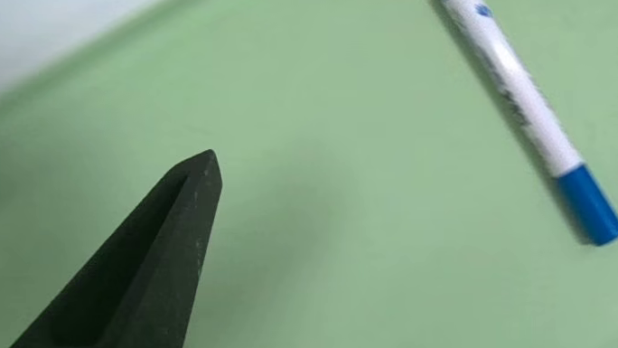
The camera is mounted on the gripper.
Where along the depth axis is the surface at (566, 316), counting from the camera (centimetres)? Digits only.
26.1

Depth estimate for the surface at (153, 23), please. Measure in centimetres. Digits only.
29.0

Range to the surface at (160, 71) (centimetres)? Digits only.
28.9

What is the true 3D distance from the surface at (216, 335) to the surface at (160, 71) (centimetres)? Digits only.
12.7

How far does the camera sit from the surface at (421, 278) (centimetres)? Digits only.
26.9

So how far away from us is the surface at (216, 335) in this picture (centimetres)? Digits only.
27.1

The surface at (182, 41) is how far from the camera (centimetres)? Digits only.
29.1

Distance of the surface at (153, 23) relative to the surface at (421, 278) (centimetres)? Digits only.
17.5

